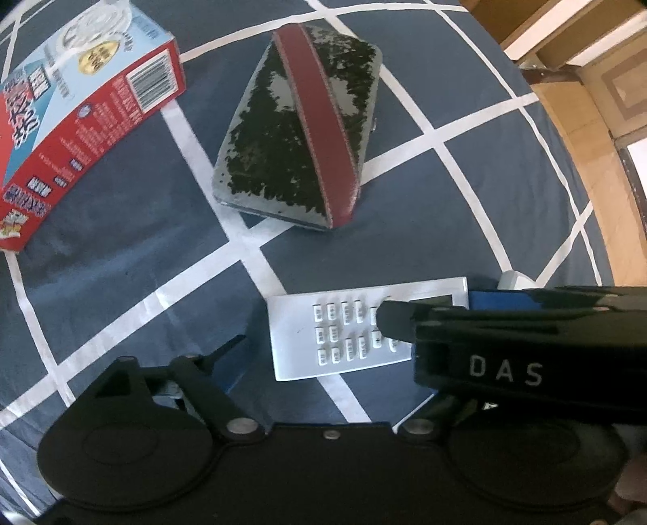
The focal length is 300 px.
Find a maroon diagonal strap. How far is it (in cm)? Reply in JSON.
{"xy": [328, 146], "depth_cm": 15.5}
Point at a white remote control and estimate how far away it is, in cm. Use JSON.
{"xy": [320, 332], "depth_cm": 14.6}
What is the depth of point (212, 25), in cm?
17.0
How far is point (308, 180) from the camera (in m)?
0.151
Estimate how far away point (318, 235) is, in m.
0.172
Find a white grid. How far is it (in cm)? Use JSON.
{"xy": [246, 241], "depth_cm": 16.2}
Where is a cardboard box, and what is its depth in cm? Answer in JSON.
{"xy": [108, 68], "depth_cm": 10.0}
